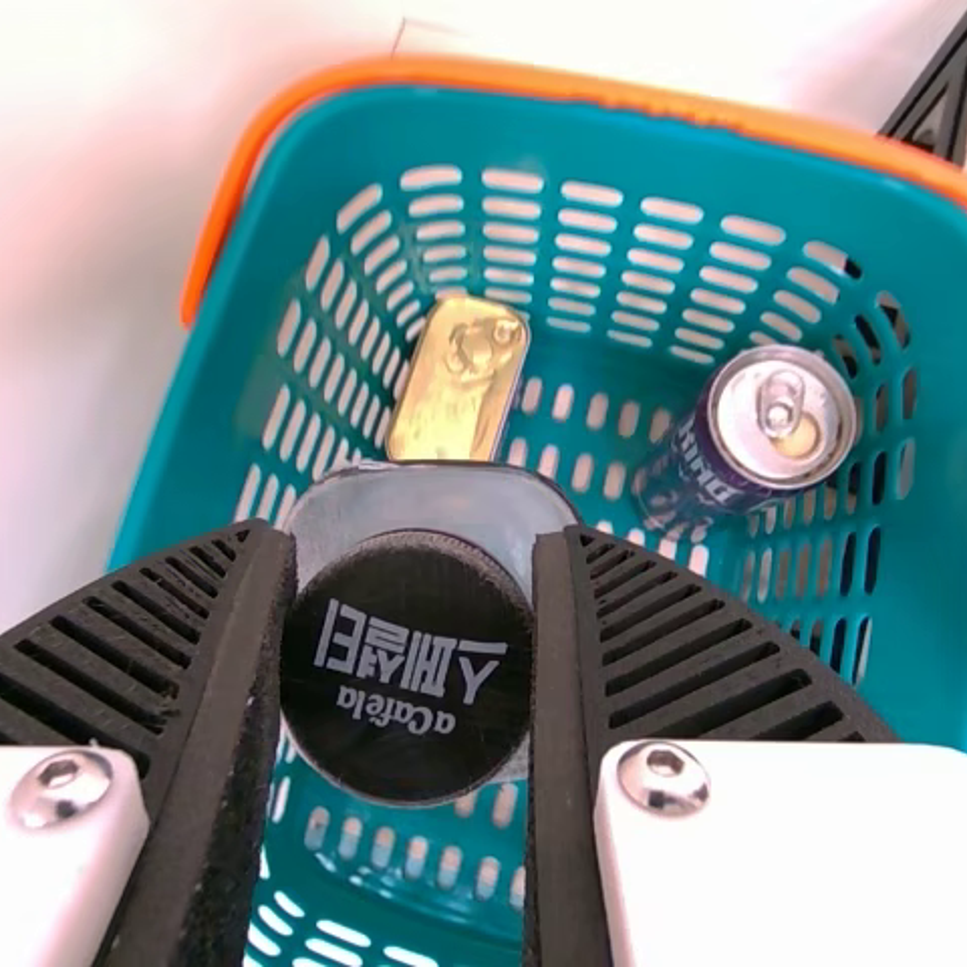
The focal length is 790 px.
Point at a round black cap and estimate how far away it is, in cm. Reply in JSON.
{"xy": [409, 633], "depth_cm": 11.0}
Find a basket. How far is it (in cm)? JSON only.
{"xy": [663, 232], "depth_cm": 34.0}
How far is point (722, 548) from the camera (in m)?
0.42
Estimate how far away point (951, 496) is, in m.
0.24
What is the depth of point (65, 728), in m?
0.08
